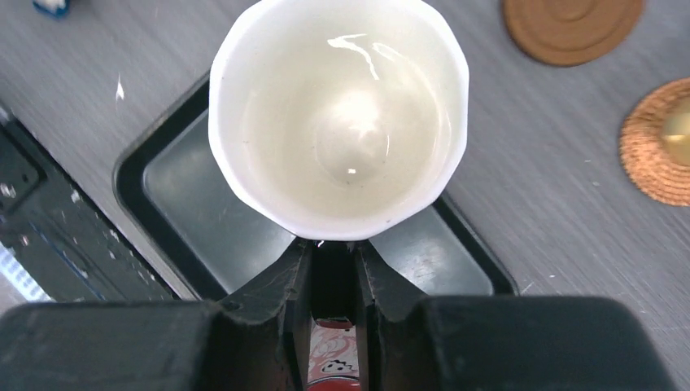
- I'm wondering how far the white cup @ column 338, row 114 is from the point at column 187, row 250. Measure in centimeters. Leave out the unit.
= 26.7
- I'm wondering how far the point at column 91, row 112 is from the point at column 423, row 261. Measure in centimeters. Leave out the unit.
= 35.7
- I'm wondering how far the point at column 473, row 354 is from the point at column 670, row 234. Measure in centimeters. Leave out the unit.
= 39.7
